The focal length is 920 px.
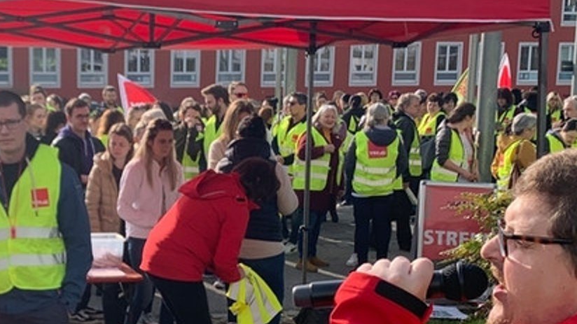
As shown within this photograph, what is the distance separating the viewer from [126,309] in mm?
7813

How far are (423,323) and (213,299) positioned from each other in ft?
24.7

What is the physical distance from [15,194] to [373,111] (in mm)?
6050

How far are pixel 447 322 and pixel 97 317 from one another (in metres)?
3.12

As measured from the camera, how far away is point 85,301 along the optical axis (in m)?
8.04

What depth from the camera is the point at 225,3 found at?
4.74m

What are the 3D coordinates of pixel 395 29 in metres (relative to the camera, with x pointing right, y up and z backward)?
(0.77, 0.98, -7.23)

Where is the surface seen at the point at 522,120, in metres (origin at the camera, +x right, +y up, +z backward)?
(2.22, 0.39, -9.59)

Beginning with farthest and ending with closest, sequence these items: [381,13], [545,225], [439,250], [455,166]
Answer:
[455,166] → [439,250] → [381,13] → [545,225]

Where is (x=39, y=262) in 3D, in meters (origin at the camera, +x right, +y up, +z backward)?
(-1.21, -0.49, -4.38)

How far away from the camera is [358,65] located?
139 ft

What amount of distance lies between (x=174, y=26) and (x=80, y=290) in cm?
342

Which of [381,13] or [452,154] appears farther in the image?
[452,154]

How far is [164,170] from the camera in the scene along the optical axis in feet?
23.7

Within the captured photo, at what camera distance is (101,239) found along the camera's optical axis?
7131mm

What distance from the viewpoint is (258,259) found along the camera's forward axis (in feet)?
20.9

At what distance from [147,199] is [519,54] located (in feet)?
131

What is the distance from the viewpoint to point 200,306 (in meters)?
5.75

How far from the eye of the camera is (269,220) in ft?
21.0

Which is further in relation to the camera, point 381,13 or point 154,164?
point 154,164

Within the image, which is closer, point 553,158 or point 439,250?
point 553,158

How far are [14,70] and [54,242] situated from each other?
112 ft

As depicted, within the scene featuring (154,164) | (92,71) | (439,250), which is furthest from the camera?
(92,71)
